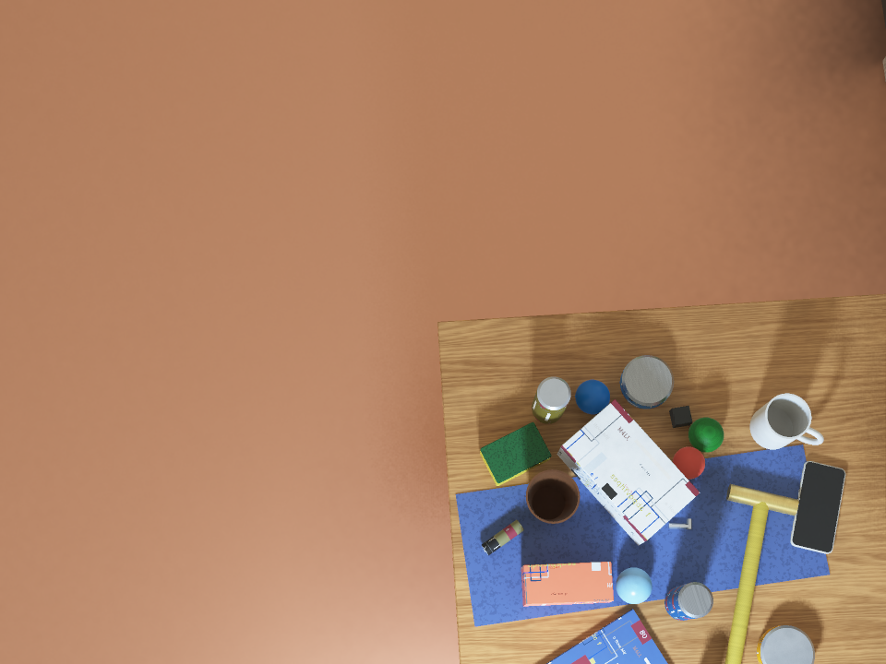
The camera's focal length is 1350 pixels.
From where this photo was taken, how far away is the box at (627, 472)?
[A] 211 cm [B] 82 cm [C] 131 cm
A
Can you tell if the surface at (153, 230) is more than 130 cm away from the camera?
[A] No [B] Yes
B
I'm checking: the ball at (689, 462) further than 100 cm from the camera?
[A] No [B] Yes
B
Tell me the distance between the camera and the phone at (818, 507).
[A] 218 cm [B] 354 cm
A
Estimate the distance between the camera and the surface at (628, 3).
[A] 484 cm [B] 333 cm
B
